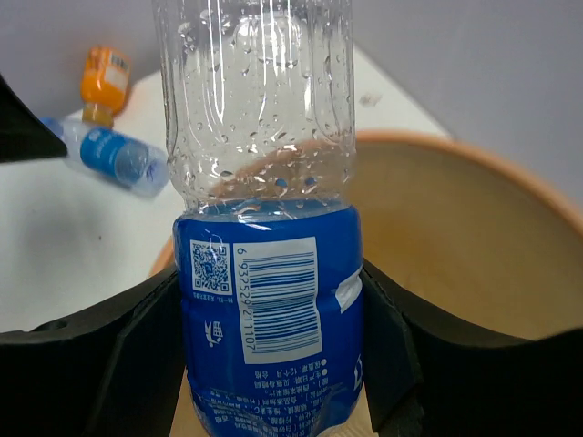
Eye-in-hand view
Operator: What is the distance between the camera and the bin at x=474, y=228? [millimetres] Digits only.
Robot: 229
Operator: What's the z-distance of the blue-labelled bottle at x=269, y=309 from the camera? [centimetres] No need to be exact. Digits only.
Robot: 10
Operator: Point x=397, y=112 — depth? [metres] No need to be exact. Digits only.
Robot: 0.53
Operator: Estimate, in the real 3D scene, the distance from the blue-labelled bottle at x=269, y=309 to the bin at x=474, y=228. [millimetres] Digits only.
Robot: 183
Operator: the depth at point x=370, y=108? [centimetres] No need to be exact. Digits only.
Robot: 54
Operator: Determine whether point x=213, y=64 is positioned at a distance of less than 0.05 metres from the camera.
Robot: no
